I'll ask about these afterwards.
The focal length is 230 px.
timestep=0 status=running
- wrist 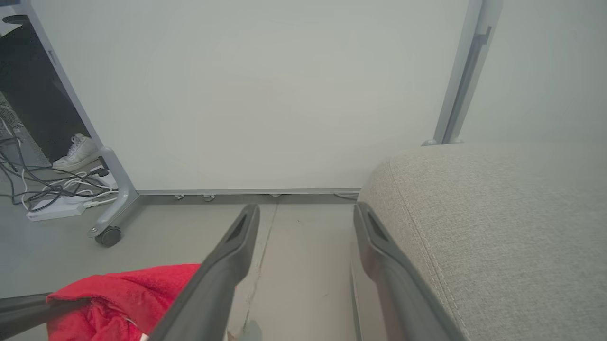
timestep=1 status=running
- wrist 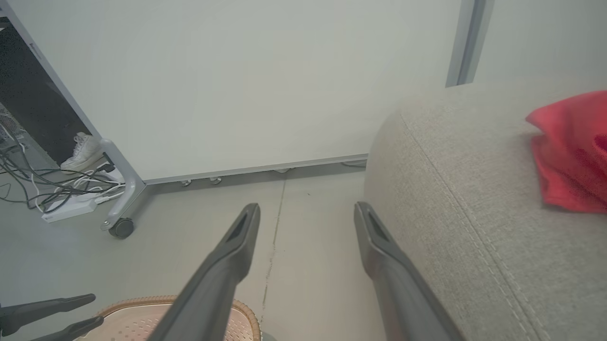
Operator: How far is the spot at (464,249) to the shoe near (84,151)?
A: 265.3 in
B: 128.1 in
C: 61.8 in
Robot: C
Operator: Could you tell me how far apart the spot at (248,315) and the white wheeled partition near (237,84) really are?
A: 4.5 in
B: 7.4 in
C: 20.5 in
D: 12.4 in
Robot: C
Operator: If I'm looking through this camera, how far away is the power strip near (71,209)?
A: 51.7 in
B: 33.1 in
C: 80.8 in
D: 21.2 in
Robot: B
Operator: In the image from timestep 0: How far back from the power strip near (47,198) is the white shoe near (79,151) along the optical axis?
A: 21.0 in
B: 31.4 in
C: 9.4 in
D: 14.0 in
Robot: C
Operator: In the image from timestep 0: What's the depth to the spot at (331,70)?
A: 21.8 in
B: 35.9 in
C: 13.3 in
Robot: A
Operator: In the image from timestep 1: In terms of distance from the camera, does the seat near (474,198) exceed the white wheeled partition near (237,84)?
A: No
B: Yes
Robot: A
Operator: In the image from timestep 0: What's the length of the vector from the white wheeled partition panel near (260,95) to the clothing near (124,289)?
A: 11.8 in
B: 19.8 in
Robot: B
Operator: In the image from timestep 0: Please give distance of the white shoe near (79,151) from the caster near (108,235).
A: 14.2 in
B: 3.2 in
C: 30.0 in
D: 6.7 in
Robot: C
